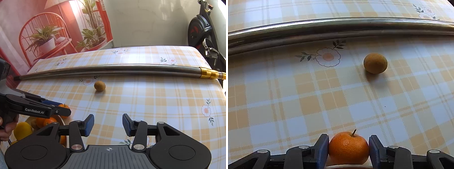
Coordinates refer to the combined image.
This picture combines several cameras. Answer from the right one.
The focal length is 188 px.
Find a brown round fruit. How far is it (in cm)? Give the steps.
Pixel: (375, 63)
Opposite edges: (375, 52), (375, 74)
Size in the image = 74 - 52 = 22 px
True size: about 2.6 cm
Distance = focal length * true size / size in the image = 188 * 2.6 / 22 = 22.2 cm
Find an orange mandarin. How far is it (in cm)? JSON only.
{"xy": [349, 147], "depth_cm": 13.9}
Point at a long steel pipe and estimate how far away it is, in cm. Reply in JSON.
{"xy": [326, 25], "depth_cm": 21.8}
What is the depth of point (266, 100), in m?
0.18
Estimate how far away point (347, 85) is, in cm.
21.5
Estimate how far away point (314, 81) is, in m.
0.21
